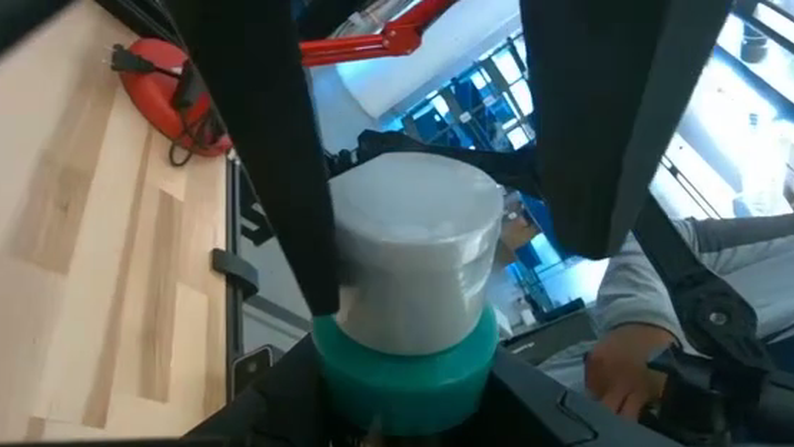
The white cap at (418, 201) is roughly 2.3 centimetres across.
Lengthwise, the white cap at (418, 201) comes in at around 3.4 centimetres.
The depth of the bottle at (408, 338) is 7.5 centimetres.
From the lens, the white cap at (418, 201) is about 7.1 centimetres away.
